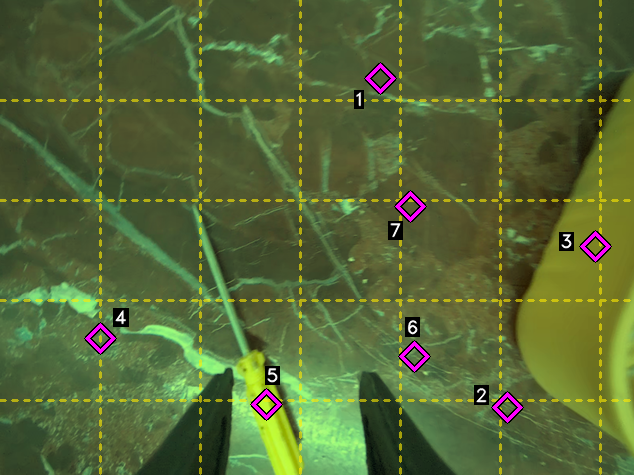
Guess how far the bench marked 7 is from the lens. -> 7.1 inches
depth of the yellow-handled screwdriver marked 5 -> 5.9 inches
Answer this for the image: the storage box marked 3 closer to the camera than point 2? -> yes
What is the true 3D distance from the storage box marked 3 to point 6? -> 4.2 inches
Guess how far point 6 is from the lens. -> 6.9 inches
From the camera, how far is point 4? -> 6.2 inches
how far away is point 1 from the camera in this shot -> 7.2 inches
